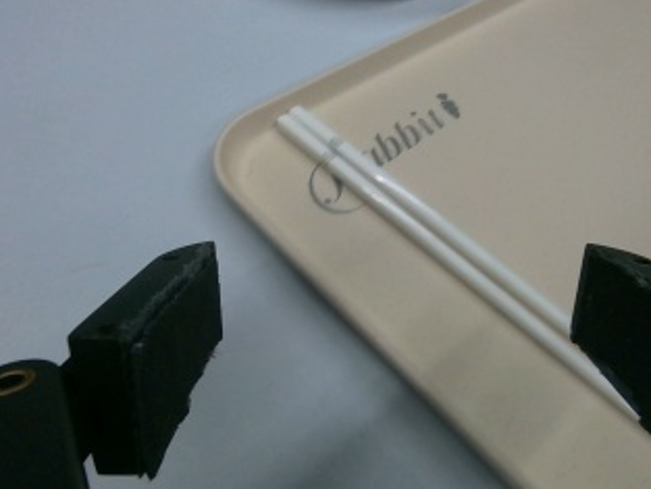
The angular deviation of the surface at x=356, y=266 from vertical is 89 deg.
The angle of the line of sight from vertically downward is 34 deg.
